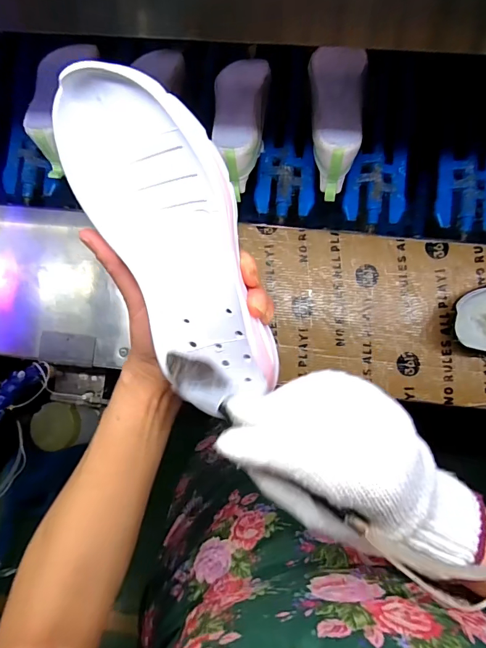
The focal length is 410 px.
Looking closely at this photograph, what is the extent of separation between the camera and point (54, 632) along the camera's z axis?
271 millimetres

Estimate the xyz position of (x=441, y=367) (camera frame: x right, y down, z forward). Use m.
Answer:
(0.286, 0.062, 0.585)

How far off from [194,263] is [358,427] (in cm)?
14.2

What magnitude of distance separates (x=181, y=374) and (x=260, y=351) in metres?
0.059

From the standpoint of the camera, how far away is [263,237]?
0.598m

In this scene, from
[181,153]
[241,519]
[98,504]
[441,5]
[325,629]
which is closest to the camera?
[325,629]

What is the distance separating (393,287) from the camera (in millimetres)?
591

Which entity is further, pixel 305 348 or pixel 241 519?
pixel 305 348

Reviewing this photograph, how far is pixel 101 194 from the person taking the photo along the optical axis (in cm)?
24.3

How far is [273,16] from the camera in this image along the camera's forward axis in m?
0.595

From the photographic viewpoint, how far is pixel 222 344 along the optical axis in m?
0.295

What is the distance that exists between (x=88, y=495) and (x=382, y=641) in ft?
0.681

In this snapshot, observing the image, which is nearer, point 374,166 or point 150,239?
point 150,239

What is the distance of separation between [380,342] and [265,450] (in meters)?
0.416

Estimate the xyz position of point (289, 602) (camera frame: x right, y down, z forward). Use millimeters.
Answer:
(26, 155, 226)

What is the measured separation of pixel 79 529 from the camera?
28.6cm

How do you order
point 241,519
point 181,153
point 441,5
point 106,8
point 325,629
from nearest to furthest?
point 325,629 → point 181,153 → point 241,519 → point 441,5 → point 106,8

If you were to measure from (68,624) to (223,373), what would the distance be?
199 mm

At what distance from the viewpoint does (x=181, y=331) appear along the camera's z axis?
290 mm

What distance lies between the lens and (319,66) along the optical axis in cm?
56.0

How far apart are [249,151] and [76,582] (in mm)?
511

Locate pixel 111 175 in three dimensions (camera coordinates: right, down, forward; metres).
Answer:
(-0.077, -0.088, 0.240)

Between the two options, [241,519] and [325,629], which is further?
[241,519]
